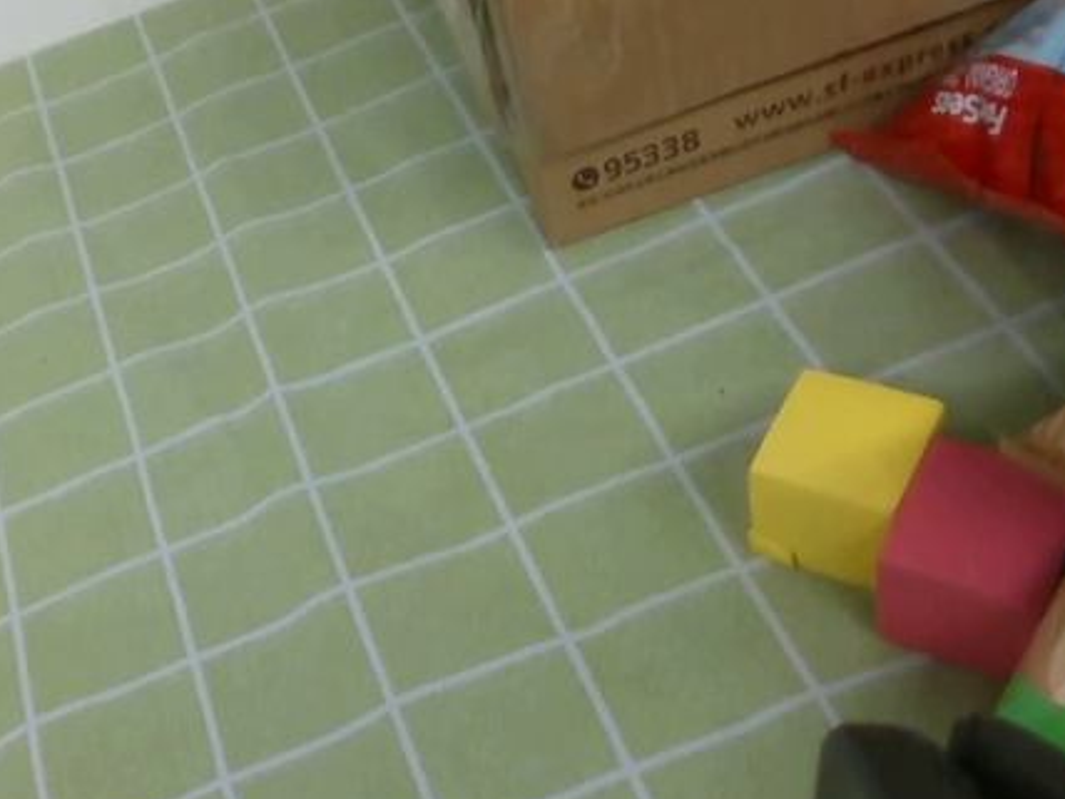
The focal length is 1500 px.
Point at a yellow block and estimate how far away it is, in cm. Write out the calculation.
Location: (837, 474)
Edge pixels: (796, 567), (870, 385)
Apparent span = √((870 − 796)² + (567 − 385)²) = 196 px
Actual span ≈ 5.0 cm
Depth = focal length × actual span ÷ apparent span = 1500 × 5.0 ÷ 196 = 38.3 cm
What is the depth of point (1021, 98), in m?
0.380
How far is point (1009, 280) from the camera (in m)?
0.427
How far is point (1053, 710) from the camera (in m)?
0.294
